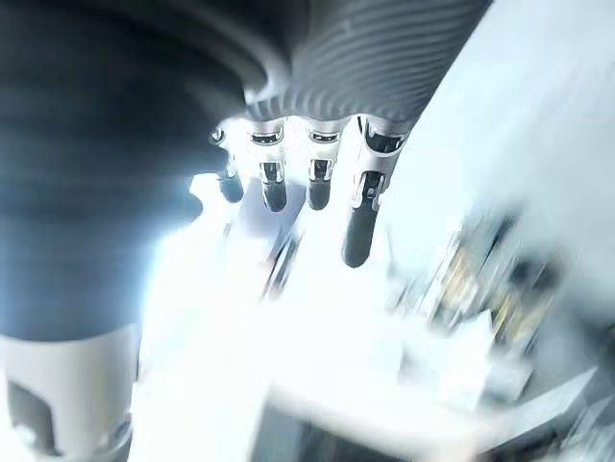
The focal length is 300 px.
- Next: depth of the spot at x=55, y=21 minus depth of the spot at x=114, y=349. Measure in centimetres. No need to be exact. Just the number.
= -2
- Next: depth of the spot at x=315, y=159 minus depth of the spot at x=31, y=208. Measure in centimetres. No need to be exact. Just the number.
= 13
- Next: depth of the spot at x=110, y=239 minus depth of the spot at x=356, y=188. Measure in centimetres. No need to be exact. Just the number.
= -8
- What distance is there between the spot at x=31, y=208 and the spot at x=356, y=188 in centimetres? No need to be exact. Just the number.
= 11
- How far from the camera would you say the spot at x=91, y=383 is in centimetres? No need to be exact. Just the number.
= 6
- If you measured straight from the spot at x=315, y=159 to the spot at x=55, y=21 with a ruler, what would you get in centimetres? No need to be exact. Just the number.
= 14
